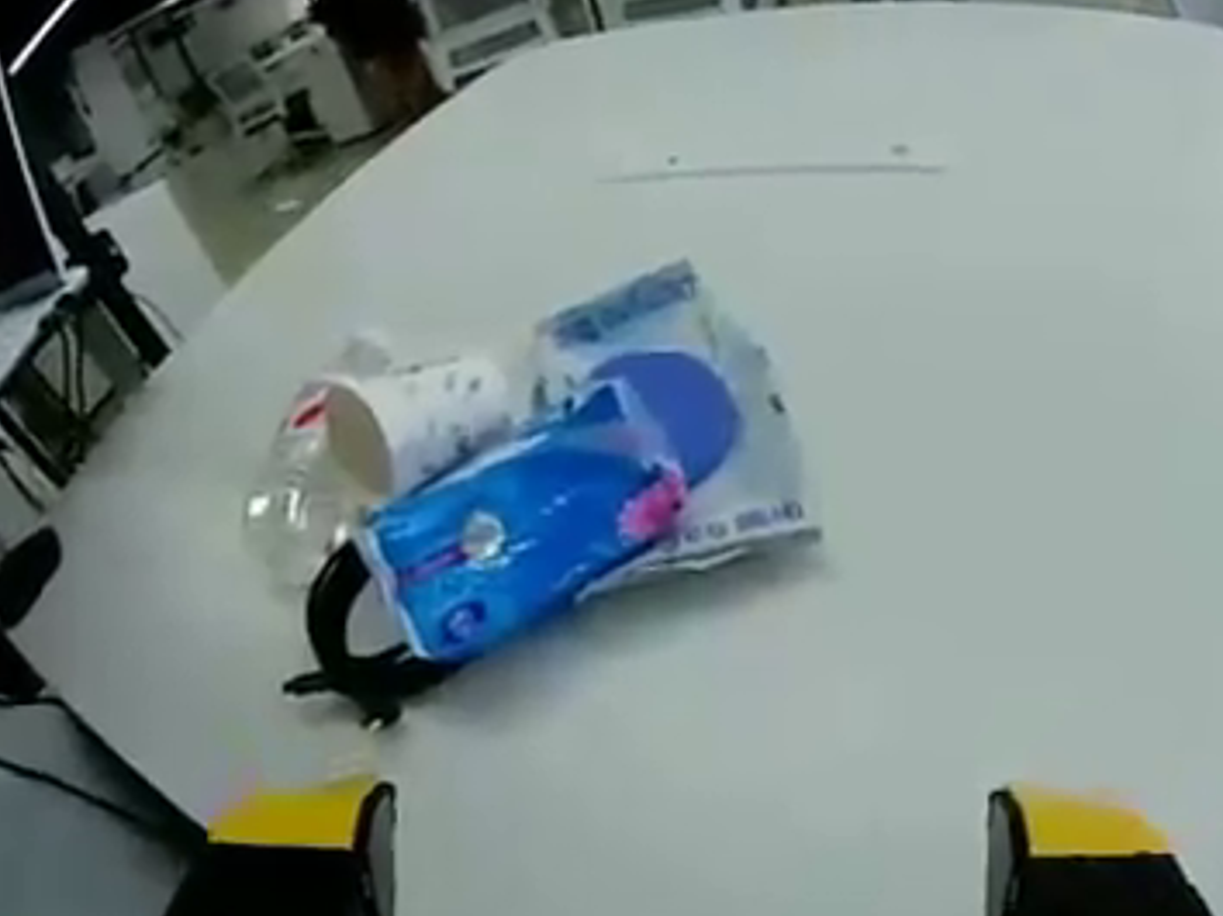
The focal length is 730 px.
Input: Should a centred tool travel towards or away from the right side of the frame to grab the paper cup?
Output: away from
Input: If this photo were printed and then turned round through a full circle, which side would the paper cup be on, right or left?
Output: left
